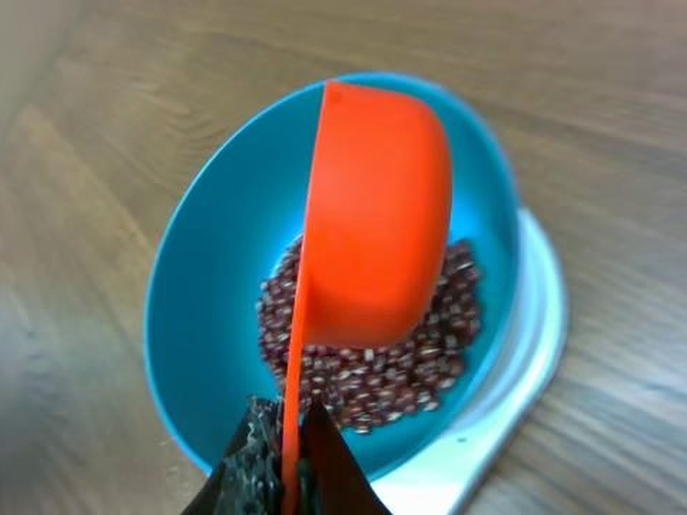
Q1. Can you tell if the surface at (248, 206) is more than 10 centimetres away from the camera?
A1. Yes

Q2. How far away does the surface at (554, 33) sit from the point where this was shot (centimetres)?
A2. Around 28.1 centimetres

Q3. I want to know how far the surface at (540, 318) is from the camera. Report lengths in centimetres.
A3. Around 19.8 centimetres

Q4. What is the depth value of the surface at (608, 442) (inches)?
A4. Around 7.8 inches

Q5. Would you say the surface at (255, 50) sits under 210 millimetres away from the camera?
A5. No

